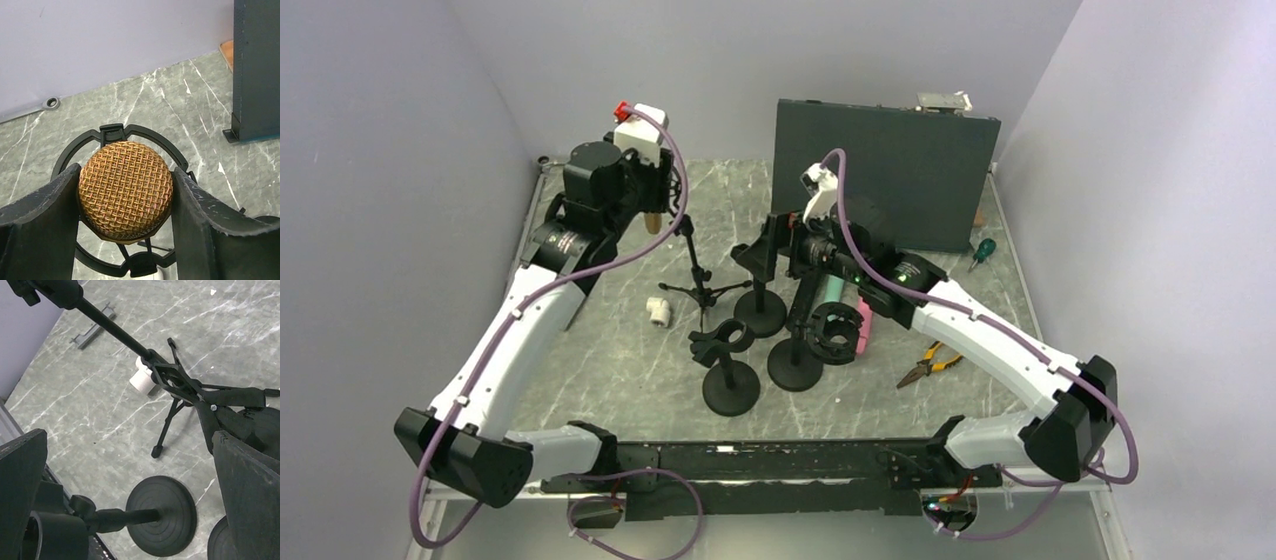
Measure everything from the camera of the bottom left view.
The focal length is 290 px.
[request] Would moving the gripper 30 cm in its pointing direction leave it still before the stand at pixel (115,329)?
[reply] No
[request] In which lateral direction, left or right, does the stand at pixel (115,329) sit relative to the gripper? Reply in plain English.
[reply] Hmm, left.
